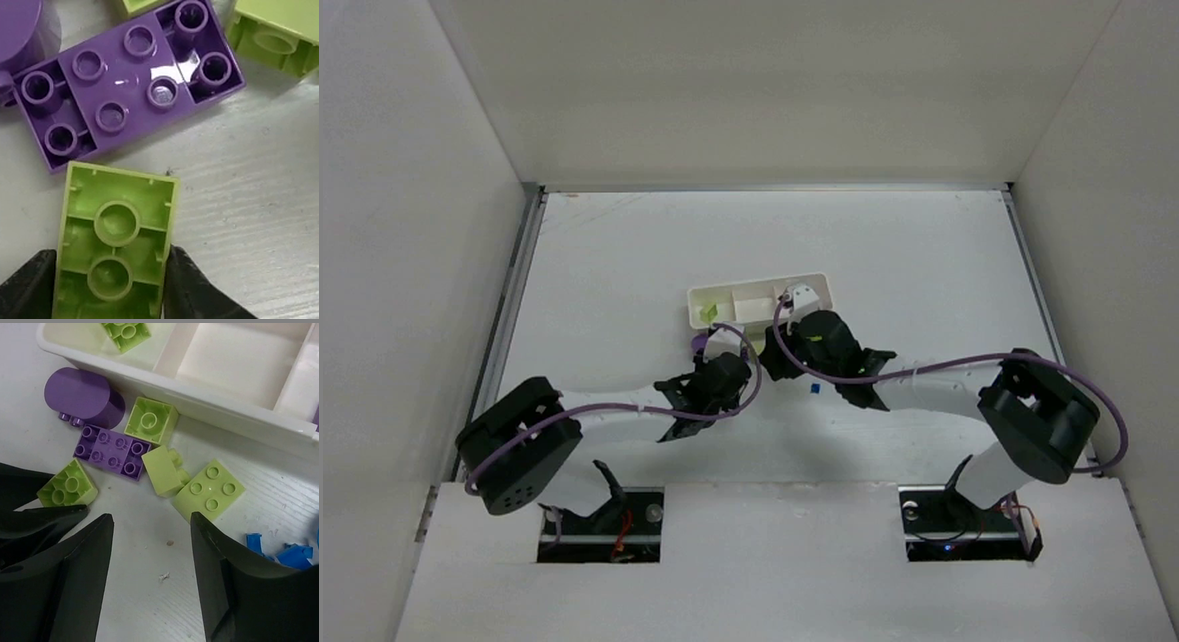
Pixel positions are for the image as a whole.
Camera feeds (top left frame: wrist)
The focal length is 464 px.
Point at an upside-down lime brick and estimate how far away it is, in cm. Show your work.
Position in the image: (113, 248)
Edge pixels: (59, 243), (166, 257)
Span in the image = √((166 - 59)² + (257 - 243)²) = 108 px
True span ≈ 3.1 cm
Depth = focal length · true span / span in the image = 464 · 3.1 / 108 = 13.3 cm
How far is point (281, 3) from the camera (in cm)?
12.1
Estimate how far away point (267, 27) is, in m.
0.126
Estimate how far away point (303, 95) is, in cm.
15.3
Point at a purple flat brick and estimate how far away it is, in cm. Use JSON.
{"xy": [131, 77], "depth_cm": 13.4}
